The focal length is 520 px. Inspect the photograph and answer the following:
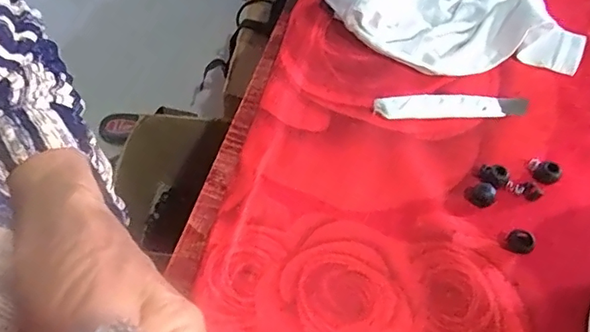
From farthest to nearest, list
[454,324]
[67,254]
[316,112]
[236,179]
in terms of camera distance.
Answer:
[316,112], [236,179], [454,324], [67,254]

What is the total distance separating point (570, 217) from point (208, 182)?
0.782ft

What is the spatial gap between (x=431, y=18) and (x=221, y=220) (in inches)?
9.69

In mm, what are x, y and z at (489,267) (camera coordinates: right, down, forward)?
(117, 61, 310)

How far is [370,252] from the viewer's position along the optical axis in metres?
0.31

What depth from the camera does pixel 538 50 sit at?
1.377 ft

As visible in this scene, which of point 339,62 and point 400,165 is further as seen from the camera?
point 339,62

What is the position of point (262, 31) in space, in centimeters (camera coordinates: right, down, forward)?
(-5.6, -23.0, 88.5)

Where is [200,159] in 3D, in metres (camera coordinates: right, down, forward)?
(-0.149, -0.011, 0.816)

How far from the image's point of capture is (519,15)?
0.41 m

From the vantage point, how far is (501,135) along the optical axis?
37.9 centimetres

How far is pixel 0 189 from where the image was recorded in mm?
227

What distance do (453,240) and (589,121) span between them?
16.1 centimetres

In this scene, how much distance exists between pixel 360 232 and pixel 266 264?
62mm

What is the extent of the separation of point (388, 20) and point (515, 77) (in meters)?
0.11

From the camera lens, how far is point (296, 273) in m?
0.30

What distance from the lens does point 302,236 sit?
0.32m

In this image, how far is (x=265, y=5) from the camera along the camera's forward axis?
907 millimetres

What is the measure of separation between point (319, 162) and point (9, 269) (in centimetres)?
20.1

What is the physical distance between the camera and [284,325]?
0.28 metres

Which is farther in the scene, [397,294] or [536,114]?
[536,114]

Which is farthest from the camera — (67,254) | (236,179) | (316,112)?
(316,112)

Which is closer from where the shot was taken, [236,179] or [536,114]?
[236,179]
